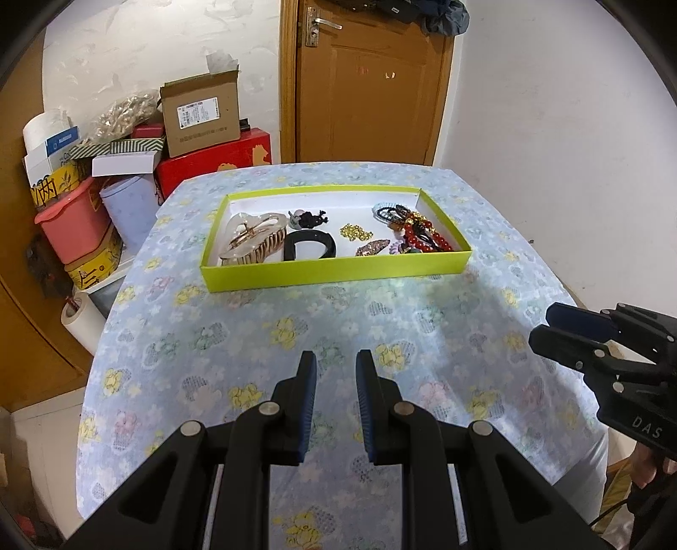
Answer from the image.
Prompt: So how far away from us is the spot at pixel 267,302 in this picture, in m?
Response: 0.232

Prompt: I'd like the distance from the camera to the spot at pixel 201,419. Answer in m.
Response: 0.155

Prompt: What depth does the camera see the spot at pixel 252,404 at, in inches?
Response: 6.6

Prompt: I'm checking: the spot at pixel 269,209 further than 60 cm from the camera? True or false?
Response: False.

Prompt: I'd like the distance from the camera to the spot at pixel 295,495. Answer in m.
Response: 0.126

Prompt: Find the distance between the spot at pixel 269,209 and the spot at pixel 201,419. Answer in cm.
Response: 27.5

